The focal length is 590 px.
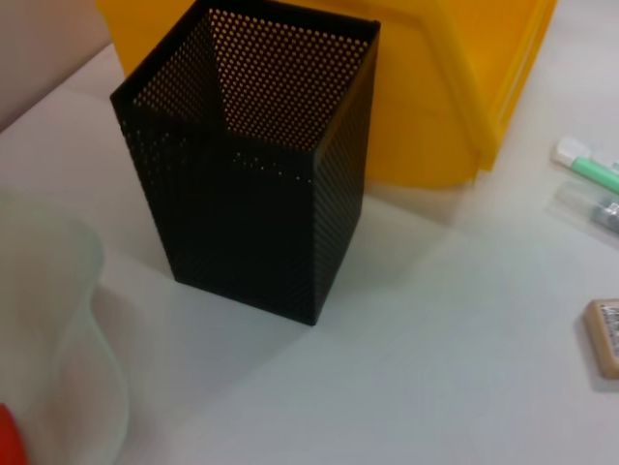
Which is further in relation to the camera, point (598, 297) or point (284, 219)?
point (598, 297)

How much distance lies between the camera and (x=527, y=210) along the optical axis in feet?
0.986

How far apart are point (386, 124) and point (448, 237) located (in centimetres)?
6.5

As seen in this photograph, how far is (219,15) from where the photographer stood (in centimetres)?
23.4

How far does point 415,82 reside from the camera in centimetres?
24.5

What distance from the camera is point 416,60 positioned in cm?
23.5

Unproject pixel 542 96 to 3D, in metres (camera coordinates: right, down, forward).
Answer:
(0.143, -0.083, 0.357)

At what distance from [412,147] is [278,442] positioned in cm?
14.5

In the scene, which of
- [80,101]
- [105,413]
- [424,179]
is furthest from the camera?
[80,101]

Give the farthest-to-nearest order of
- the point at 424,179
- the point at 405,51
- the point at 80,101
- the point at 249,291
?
1. the point at 80,101
2. the point at 424,179
3. the point at 249,291
4. the point at 405,51

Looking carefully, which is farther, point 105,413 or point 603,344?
point 603,344

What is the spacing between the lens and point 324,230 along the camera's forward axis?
220mm

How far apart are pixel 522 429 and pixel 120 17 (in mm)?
262

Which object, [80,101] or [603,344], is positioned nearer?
[603,344]

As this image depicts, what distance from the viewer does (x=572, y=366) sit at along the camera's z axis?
250 millimetres

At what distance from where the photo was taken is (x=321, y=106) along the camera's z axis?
0.828 ft

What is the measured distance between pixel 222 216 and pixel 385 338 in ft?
0.307

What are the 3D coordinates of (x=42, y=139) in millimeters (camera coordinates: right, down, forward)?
(-146, -53, 333)

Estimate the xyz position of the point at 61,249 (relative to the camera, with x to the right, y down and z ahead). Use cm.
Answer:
(-9.5, 0.6, 23.3)

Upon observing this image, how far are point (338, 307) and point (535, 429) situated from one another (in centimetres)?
9.3

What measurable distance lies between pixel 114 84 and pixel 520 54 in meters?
0.233

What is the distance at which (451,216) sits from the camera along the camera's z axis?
0.298 m

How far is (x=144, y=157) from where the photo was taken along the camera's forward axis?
205 mm
